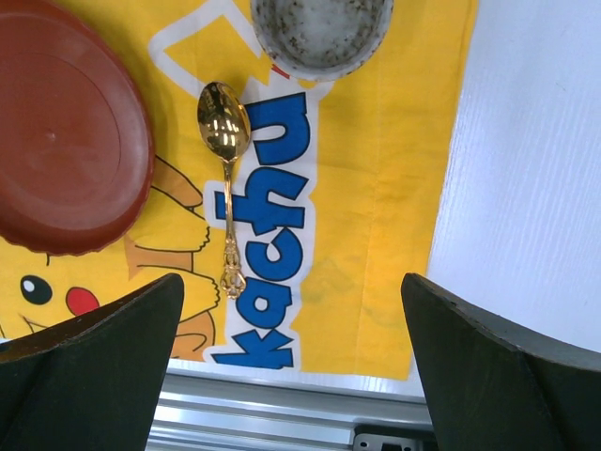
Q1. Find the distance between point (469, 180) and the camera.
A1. About 24.8cm

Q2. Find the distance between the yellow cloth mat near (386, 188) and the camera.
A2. About 25.2cm

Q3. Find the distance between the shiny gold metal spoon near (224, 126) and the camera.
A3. About 22.7cm

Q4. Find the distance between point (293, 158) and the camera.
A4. About 25.0cm

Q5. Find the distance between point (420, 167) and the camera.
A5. About 24.4cm

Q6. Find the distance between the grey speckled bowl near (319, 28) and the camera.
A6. About 21.7cm

